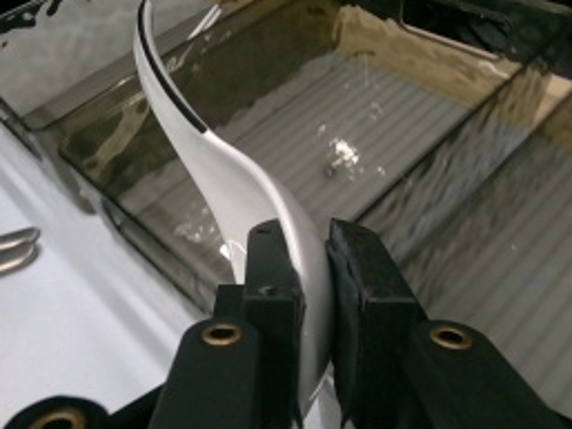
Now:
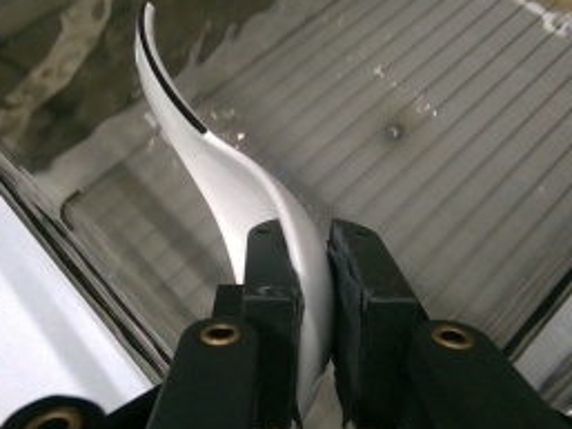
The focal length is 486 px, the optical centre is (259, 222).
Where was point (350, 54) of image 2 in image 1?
[302, 129]
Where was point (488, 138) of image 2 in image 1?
[391, 172]
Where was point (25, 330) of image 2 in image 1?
[93, 302]
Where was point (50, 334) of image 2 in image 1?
[108, 303]
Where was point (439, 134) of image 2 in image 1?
[359, 171]
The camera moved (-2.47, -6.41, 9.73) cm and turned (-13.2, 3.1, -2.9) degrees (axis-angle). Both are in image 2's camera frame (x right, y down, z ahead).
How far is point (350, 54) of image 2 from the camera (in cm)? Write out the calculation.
In image 1: (302, 129)
Lens distortion: small
Corrected for the turn = (302, 129) rotated by (13.2, -3.1, 2.9) degrees = (286, 8)
Shift in x = 286 − 350 = -64 px
Pixels from centre = 286 − 259 = 27 px
Depth = (focal length × move right − pixels from centre × move ahead) / shift = (486 × (-2.47) − 27 × 9.73) / (-64) = (-1200.42 − 262.71) / (-64) = -1463.13 / (-64) = 22.9 cm
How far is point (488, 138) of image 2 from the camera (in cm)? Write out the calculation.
In image 1: (391, 172)
Lens distortion: small
Corrected for the turn = (391, 172) rotated by (13.2, -3.1, 2.9) degrees = (374, 62)
Shift in x = 374 − 488 = -114 px
Pixels from centre = 374 − 259 = 115 px
Depth = (focal length × move right − pixels from centre × move ahead) / shift = (486 × (-2.47) − 115 × 9.73) / (-114) = (-1200.42 − 1118.95) / (-114) = -2319.37 / (-114) = 20.3 cm
